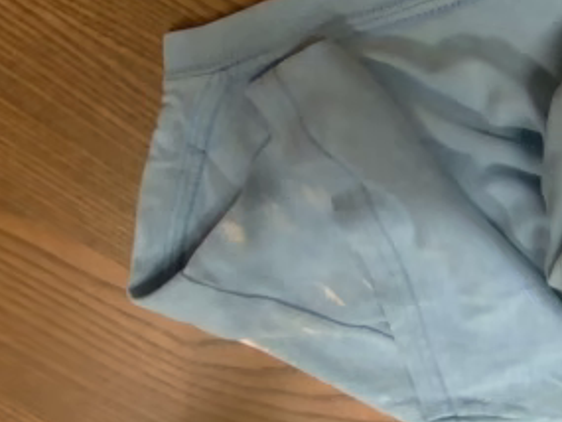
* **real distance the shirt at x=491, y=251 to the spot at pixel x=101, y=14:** 7 in
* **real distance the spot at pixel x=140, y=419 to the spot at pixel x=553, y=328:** 9 in
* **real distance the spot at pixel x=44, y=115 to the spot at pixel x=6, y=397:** 7 in
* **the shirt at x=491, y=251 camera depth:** 10 in
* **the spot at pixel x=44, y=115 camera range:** 11 in
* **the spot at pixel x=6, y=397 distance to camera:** 14 in
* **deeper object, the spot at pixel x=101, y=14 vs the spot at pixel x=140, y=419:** the spot at pixel x=140, y=419
